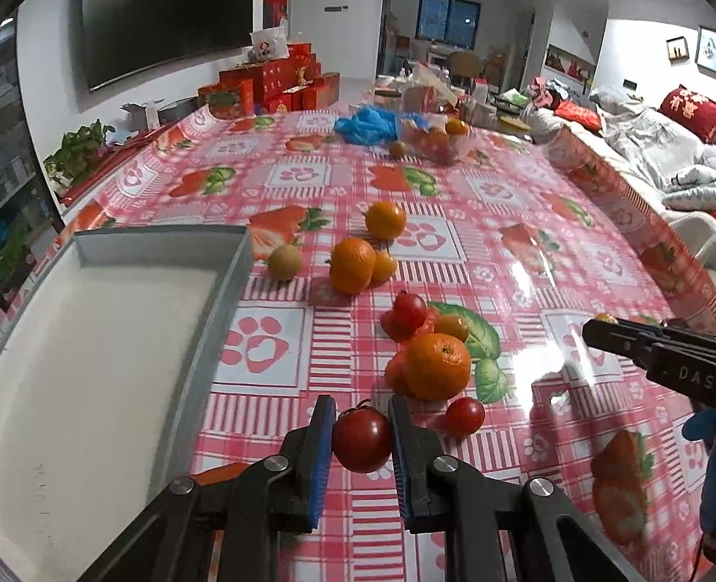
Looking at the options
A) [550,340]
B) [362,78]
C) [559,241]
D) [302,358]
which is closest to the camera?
[302,358]

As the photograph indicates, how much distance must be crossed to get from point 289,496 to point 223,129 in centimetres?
62.6

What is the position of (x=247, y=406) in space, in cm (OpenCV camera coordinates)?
(-6.4, 6.5, 16.3)

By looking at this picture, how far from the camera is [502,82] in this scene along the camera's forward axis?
4.18 metres

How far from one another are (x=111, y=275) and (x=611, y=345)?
0.40 m

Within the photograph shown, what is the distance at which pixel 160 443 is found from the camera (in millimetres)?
137

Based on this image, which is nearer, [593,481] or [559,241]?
[593,481]

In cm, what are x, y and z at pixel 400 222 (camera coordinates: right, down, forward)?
(3.6, -5.9, 26.1)

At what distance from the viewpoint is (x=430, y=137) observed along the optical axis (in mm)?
408

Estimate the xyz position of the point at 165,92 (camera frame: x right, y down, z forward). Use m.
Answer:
(-1.322, -1.428, 1.551)

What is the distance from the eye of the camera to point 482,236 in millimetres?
295

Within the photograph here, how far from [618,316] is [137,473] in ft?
1.36

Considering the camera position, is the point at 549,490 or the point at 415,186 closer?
the point at 549,490

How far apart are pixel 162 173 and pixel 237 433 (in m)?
0.40

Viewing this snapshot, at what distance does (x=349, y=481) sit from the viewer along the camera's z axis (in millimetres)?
139

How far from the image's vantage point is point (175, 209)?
1.011ft

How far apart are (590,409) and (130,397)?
314mm

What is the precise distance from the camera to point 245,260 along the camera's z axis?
21.6cm

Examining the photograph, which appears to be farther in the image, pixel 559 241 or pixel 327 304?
pixel 559 241

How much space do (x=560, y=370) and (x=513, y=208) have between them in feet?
0.75

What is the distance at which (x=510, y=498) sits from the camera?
5.9cm

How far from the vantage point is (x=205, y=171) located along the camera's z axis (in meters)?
0.38

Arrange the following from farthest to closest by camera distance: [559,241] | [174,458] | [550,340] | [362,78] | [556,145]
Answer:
[362,78], [556,145], [559,241], [550,340], [174,458]
